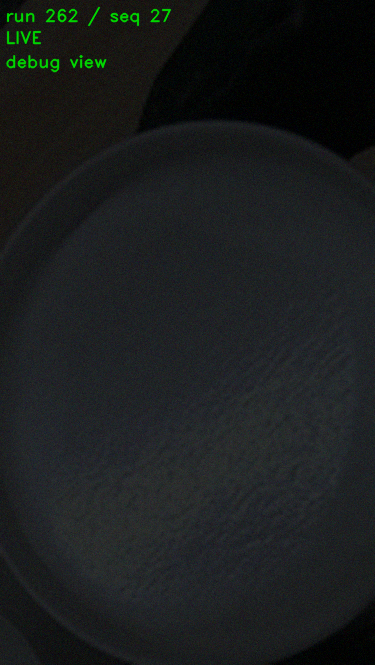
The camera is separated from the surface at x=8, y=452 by 9 cm.
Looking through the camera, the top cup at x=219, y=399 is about 8 cm away.
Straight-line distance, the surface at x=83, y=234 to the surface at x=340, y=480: 4 cm.
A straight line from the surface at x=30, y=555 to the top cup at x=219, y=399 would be 3 cm long.
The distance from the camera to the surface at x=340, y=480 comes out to 7 cm.
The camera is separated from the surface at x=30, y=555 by 9 cm.
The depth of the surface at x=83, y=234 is 9 cm.
